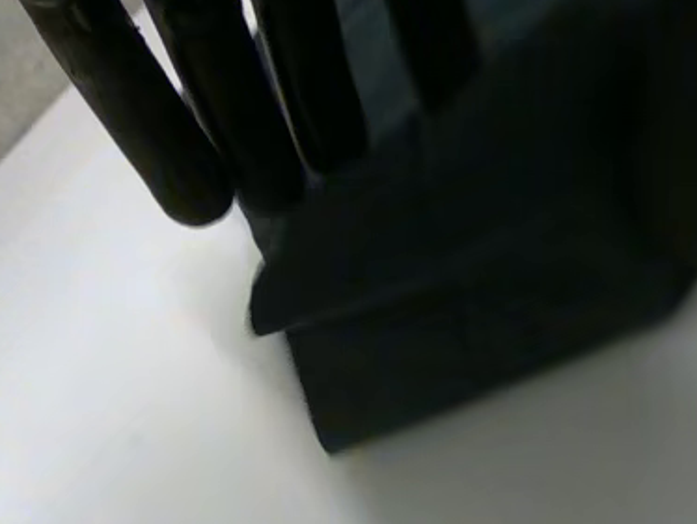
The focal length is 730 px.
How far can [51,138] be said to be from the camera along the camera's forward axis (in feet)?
1.61

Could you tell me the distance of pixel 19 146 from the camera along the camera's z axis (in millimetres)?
512

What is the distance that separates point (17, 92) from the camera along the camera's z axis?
1.709 feet

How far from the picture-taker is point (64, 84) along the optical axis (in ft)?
1.75

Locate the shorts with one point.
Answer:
(502, 286)

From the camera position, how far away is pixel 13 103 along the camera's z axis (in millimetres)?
521
